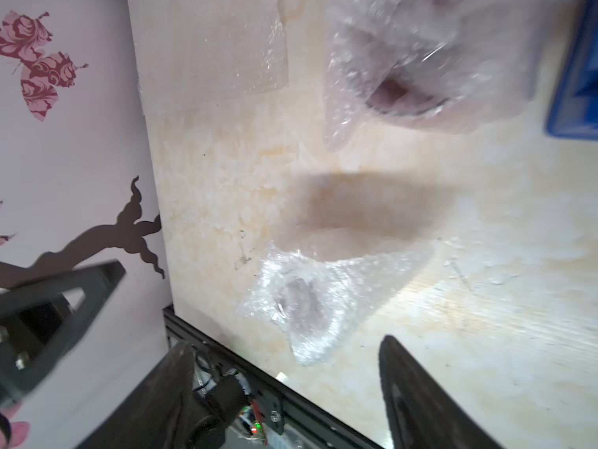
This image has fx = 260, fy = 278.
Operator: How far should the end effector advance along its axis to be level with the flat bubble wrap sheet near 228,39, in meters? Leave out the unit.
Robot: 0.371
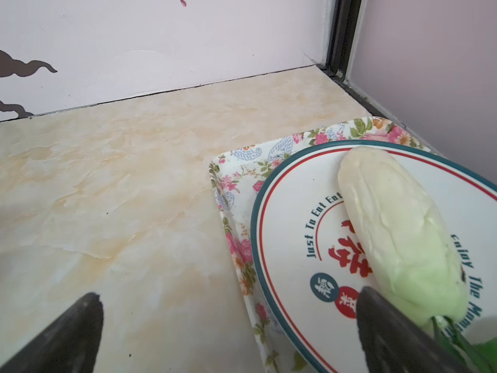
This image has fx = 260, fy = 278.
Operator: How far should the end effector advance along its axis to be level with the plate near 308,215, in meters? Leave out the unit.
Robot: 0.116
